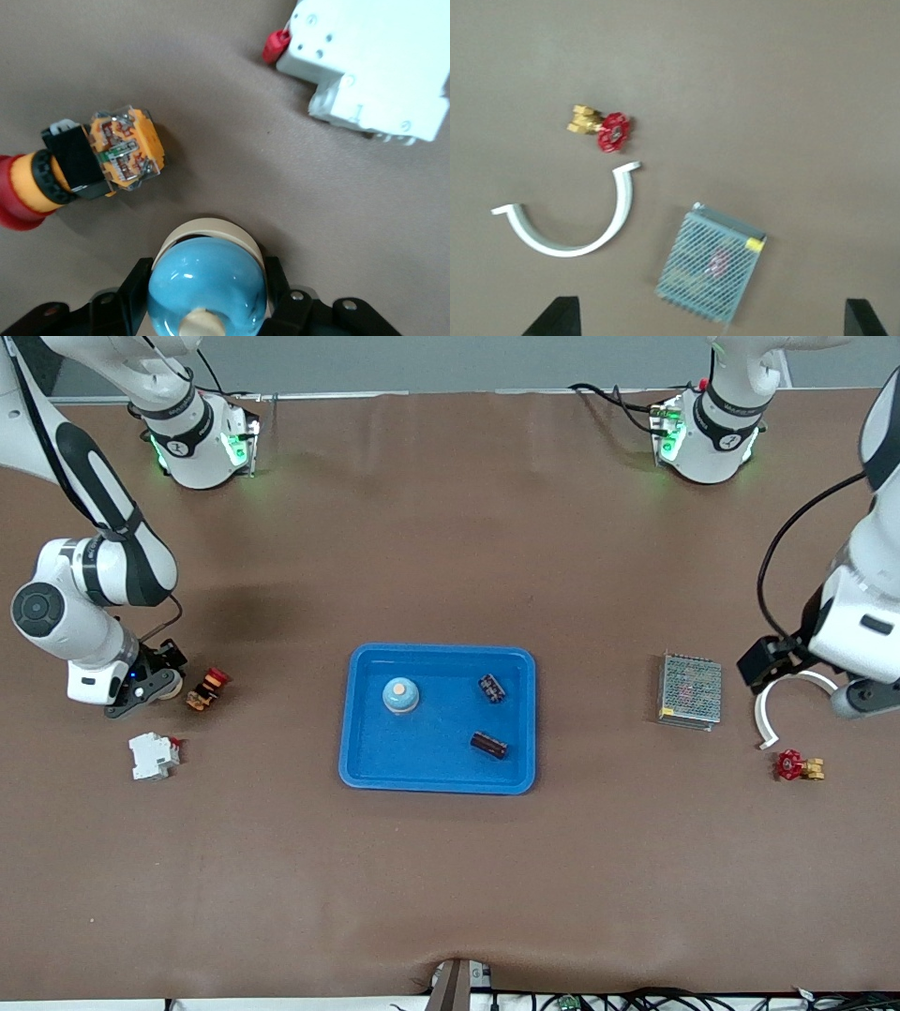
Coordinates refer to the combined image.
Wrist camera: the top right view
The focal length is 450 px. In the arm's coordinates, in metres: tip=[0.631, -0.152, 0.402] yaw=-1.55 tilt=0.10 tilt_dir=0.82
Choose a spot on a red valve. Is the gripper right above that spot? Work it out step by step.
Red valve: at (609, 130)
Going straight down, the gripper lands at: (757, 197)
Error right in the picture ≈ -0.174 m
Error up in the picture ≈ 0.088 m
Picture right, in the arm's axes = (cos(yaw), sin(yaw)) = (cos(-1.55), sin(-1.55)) = (0.021, -1.000)
Picture up, in the arm's axes = (-sin(yaw), cos(yaw)) = (1.000, 0.021)
Move = error right * picture right + error up * picture up = -0.174 * (0.021, -1.000) + 0.088 * (1.000, 0.021) = (0.084, 0.176) m
Target = tip + move = (0.631, -0.152) + (0.084, 0.176) = (0.715, 0.024) m
Distance to move = sqrt(0.084^2 + 0.176^2) = 0.195 m
Lined up (within 0.02 m)? 0.195 >= 0.02, so no
